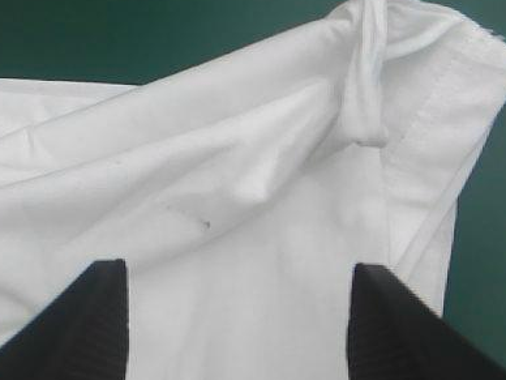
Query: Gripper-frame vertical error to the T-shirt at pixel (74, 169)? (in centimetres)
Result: Down: 3.1 cm.
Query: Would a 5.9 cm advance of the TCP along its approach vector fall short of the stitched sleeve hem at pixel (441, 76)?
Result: Yes.
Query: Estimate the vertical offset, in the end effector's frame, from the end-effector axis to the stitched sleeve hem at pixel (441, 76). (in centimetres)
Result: Up: 0.8 cm.
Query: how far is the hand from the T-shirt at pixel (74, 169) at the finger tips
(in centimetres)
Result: 15.4 cm.
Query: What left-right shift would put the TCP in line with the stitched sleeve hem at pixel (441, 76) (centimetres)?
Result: Right: 7.8 cm.
